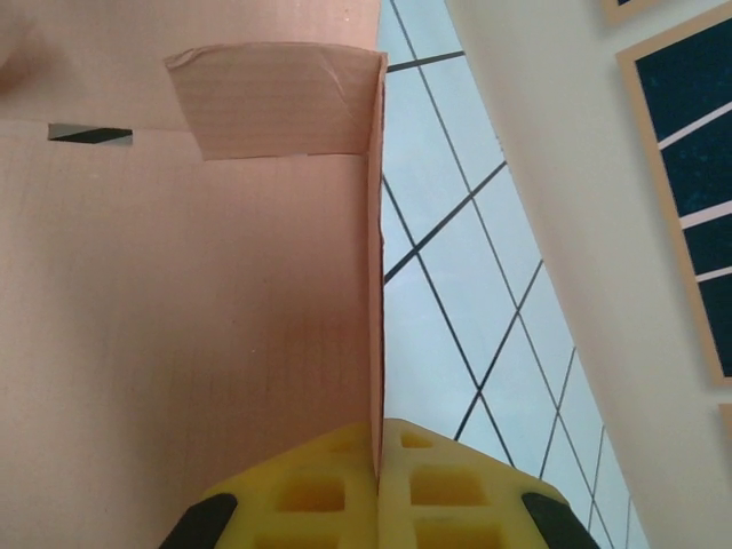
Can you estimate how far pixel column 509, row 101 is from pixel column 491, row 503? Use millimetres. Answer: around 419 millimetres
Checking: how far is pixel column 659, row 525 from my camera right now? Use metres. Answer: around 0.534 metres
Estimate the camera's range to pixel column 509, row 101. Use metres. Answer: around 0.414 metres
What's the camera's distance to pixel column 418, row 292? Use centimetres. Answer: around 25.2 centimetres
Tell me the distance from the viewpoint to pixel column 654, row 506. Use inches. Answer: around 20.6 inches
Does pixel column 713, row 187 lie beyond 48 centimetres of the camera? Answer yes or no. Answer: no
